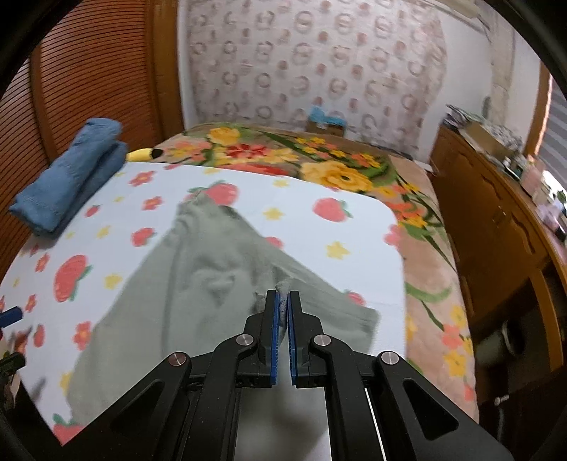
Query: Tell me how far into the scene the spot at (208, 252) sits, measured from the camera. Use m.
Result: 0.203 metres
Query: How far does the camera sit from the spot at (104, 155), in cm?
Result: 31.5 centimetres
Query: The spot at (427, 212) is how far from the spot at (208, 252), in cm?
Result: 88.0 centimetres
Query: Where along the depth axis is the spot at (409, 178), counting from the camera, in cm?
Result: 94.9 centimetres
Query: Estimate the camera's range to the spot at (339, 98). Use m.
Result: 1.499 metres
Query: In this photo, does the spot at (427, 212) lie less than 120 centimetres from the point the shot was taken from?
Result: Yes
